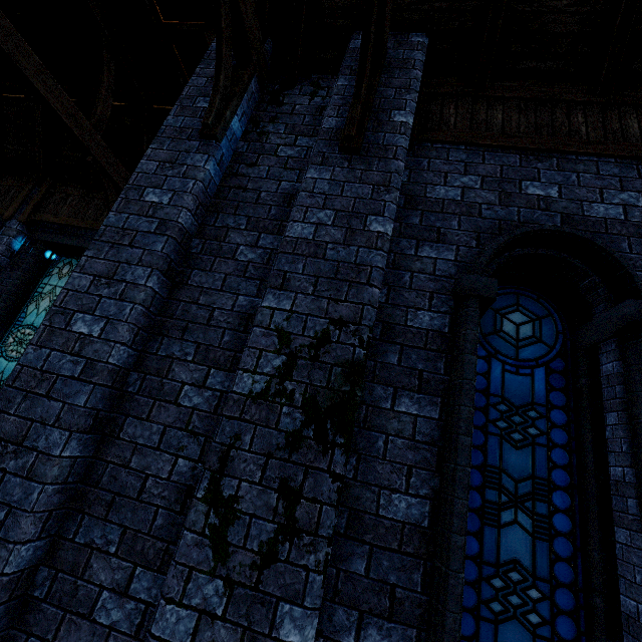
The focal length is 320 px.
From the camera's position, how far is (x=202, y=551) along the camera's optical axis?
2.08 meters

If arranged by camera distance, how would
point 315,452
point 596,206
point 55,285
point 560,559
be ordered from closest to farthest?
point 315,452 → point 560,559 → point 596,206 → point 55,285

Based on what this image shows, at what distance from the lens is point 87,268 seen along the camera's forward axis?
3074mm

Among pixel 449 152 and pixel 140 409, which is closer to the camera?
pixel 140 409

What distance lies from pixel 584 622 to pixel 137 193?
535cm

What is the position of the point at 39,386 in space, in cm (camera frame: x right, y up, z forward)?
(-231, -54, 263)

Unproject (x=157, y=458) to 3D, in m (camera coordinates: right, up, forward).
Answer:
(-1.32, -1.12, 2.61)

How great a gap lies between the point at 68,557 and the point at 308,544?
1.86 m

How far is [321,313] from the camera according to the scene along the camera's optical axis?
2670 millimetres

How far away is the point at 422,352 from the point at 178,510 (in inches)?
90.8

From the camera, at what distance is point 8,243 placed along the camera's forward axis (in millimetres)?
7715

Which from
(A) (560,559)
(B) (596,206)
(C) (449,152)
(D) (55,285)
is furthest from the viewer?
(D) (55,285)

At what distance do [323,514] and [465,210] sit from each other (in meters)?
3.06

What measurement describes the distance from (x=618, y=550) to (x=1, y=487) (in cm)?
440

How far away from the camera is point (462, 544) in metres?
1.98

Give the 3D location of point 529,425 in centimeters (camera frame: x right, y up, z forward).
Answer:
(186, -94, 286)

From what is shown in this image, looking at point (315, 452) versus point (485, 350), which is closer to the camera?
point (315, 452)

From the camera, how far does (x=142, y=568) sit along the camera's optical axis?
2318 mm

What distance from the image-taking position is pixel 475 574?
249cm

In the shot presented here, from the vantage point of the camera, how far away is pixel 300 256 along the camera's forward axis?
115 inches

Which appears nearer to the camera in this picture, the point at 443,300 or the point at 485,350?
the point at 443,300

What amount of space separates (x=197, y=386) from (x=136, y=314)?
0.85 m

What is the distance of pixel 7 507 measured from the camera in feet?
7.52
